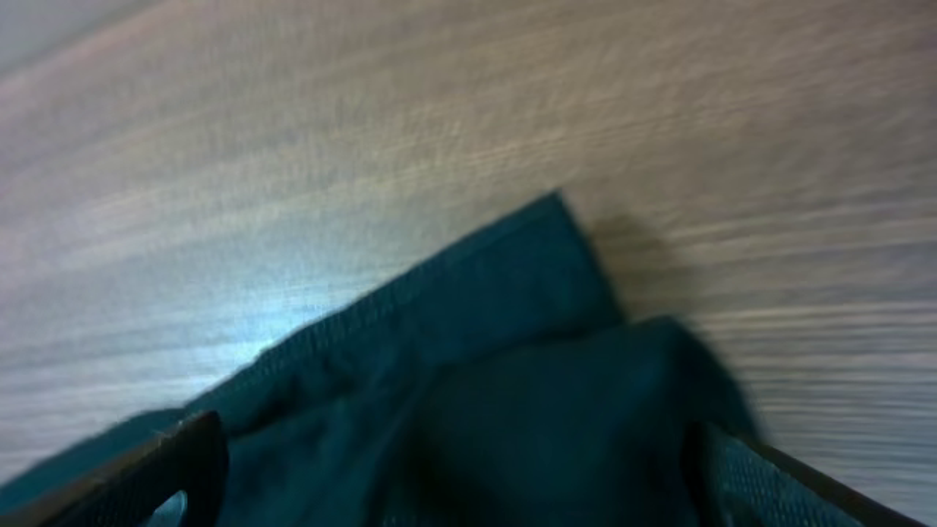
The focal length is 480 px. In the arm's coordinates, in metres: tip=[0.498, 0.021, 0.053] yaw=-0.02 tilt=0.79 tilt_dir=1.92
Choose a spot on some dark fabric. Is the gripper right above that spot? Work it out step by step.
Dark fabric: at (473, 403)
Going straight down, the gripper lands at: (530, 426)
Gap right in the image ~ -0.018 m
Gap up in the image ~ 0.007 m
Image right, in the arm's axes = (cos(yaw), sin(yaw)) = (cos(-0.02), sin(-0.02)) = (1.000, -0.020)
Image up, in the arm's axes = (-sin(yaw), cos(yaw)) = (0.020, 1.000)
Move = gap right * image right + gap up * image up = -0.018 * (1.000, -0.020) + 0.007 * (0.020, 1.000) = (-0.018, 0.007) m
New position = tip + move = (0.498, 0.021) + (-0.018, 0.007) = (0.480, 0.028) m
Distance to move = sqrt((-0.018)**2 + 0.007**2) = 0.019 m
Lined up (within 0.02 m)? 0.019 < 0.02, so yes
